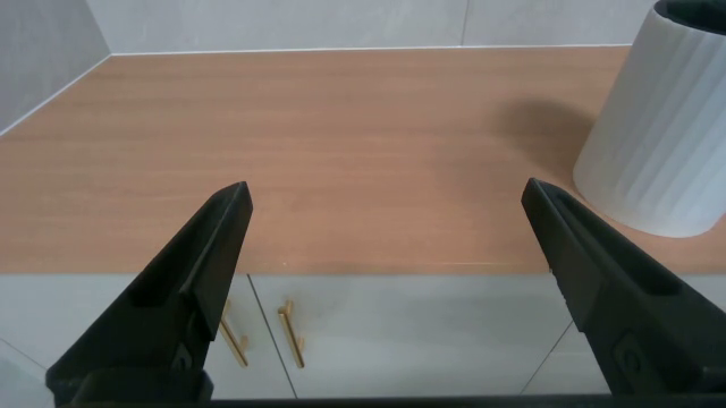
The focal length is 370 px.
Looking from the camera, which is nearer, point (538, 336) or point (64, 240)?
point (64, 240)

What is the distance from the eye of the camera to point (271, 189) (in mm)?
471

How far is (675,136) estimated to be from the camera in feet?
1.097

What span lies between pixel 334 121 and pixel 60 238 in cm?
39.0

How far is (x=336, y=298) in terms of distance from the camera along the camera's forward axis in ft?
1.404

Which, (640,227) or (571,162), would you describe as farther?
(571,162)

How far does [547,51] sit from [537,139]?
0.382 meters

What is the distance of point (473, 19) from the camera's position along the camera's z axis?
2.524 ft

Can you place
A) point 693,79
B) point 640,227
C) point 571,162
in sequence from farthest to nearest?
point 571,162, point 640,227, point 693,79

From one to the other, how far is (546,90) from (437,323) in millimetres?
473

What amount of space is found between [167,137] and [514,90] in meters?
0.596

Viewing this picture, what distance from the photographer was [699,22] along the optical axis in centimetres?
34.7

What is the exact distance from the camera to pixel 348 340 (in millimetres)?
516

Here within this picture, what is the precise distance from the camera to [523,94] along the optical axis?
0.650 meters

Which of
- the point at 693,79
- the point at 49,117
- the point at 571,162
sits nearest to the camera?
the point at 693,79

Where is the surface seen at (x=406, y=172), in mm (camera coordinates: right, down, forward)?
(60, -48, 492)

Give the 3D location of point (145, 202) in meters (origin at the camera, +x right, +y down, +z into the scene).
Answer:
(-0.271, -0.008, 0.460)

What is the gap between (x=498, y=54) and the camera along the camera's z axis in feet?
2.585

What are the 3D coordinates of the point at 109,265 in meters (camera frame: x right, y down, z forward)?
(-0.270, 0.061, 0.389)

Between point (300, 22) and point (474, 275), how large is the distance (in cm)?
65.4

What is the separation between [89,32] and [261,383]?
79.8cm

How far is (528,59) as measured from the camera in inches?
30.13

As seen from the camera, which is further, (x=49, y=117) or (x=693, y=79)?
(x=49, y=117)
